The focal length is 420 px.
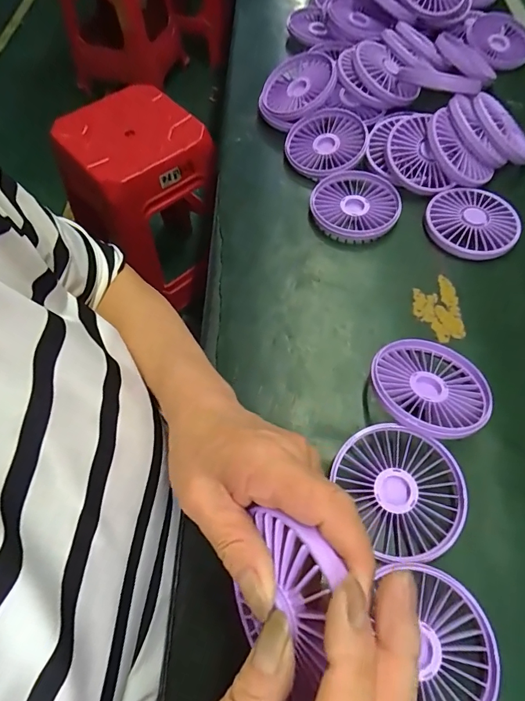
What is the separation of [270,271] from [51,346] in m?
0.231

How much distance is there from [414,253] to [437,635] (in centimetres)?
30.8

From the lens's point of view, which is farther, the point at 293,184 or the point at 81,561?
the point at 293,184

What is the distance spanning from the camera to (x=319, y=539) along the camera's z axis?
0.168 metres

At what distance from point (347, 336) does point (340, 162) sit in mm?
208

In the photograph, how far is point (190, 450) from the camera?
207 mm

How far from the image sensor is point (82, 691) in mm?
191

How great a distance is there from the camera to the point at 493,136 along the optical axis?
0.427 meters

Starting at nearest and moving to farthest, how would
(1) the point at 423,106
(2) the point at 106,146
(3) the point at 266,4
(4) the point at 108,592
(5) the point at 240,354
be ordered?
1. (4) the point at 108,592
2. (5) the point at 240,354
3. (1) the point at 423,106
4. (3) the point at 266,4
5. (2) the point at 106,146

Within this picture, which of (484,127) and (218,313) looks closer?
(218,313)

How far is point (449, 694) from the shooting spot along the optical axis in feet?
0.781

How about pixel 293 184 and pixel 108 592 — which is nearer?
pixel 108 592

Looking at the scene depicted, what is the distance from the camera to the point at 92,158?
0.792m

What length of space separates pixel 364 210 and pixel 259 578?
1.181 ft

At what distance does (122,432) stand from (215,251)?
0.741ft

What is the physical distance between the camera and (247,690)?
0.158m

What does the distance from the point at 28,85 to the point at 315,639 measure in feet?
7.304

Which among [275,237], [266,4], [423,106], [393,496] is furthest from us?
[266,4]

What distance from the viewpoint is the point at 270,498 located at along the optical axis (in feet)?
0.586

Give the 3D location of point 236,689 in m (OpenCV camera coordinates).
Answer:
(-0.010, 0.128, 0.160)

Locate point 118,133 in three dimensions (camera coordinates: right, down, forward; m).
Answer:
(-0.292, -0.438, 0.852)

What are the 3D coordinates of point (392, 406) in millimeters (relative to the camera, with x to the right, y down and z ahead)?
(91, 39, 297)

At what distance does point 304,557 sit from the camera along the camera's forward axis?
0.168 meters
